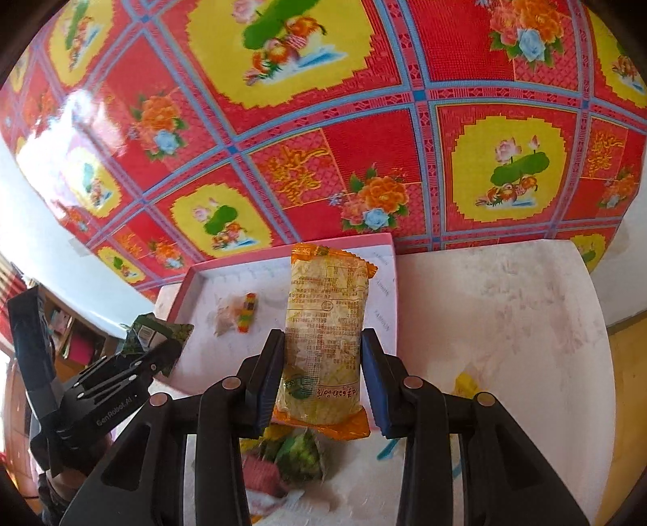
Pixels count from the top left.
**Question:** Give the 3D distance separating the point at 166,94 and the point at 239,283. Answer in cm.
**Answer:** 23.8

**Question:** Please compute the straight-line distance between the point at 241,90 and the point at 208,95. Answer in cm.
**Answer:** 2.8

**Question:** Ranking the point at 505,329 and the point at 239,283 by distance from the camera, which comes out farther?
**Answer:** point at 239,283

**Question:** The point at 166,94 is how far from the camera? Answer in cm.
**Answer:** 12.9

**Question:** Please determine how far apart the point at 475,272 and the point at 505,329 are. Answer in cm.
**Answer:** 6.4

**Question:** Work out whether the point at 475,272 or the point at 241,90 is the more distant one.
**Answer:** point at 475,272

